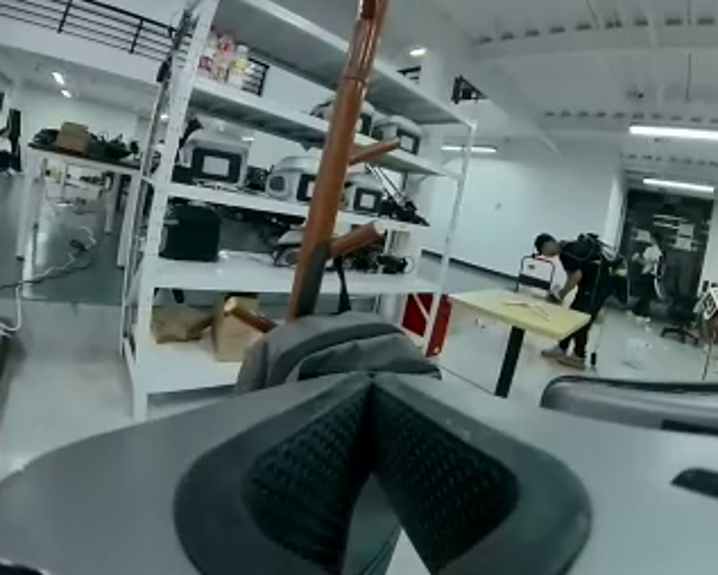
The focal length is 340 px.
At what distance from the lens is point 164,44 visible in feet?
16.421

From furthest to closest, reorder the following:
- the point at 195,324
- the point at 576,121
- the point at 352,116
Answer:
1. the point at 576,121
2. the point at 195,324
3. the point at 352,116

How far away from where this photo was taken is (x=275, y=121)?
1550 millimetres

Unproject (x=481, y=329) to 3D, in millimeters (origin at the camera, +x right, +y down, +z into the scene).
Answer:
(1293, 473, 3589)

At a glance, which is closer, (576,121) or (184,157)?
(184,157)

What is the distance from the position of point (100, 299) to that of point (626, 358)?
4.890m

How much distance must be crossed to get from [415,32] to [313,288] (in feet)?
9.240

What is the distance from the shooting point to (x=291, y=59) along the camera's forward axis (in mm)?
1649

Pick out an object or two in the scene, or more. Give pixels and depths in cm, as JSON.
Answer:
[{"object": "rack", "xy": [356, 91], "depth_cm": 32.6}, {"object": "backpack", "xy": [336, 349], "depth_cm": 30.9}]

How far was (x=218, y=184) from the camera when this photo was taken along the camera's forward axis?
1436 mm

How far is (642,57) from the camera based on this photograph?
201.7cm

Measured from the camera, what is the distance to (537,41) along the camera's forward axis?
2221 millimetres

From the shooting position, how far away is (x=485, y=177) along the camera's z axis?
5.620 metres

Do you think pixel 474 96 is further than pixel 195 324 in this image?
Yes

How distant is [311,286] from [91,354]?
1.904 metres

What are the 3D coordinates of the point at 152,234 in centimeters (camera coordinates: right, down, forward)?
(-76.8, -17.2, 115.3)

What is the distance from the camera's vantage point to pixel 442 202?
6.133 m

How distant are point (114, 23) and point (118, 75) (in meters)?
1.010
